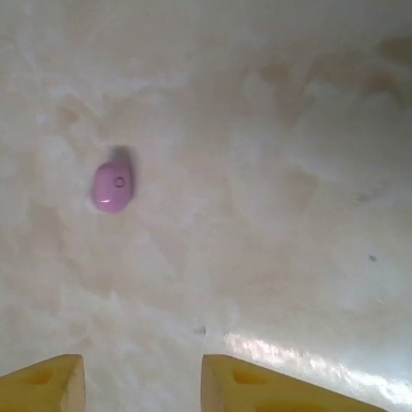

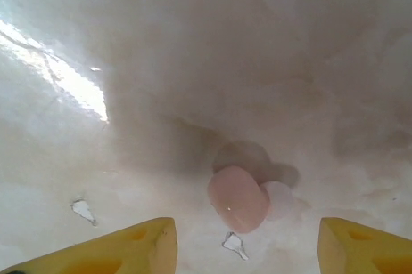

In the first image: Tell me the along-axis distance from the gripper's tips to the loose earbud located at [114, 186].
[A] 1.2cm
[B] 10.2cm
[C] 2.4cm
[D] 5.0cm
[B]
